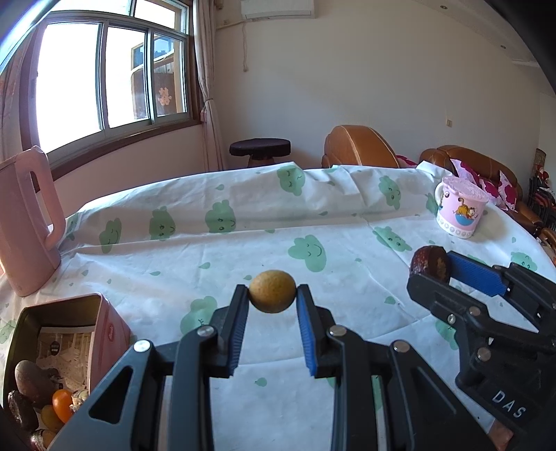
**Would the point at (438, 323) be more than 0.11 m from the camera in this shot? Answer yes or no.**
yes

